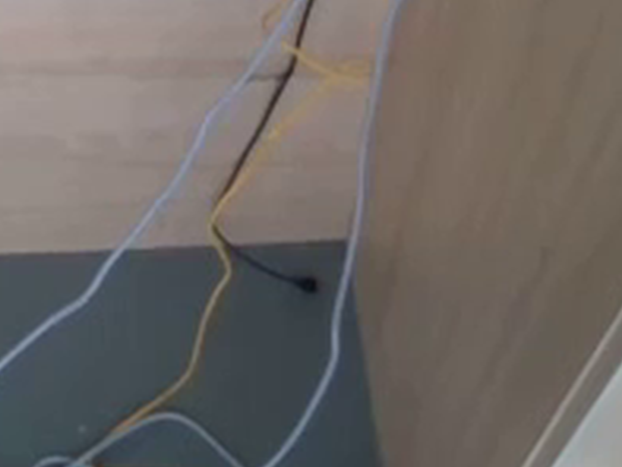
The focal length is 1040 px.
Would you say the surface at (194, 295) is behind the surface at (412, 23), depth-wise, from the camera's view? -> yes
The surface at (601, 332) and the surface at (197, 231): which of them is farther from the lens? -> the surface at (197, 231)
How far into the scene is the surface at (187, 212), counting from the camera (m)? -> about 1.185 meters
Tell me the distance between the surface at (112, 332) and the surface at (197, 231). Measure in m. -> about 0.150 meters
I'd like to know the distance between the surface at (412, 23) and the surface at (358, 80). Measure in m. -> about 0.128 meters
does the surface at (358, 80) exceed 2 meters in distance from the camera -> no
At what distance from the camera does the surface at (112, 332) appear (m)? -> about 1.164 meters
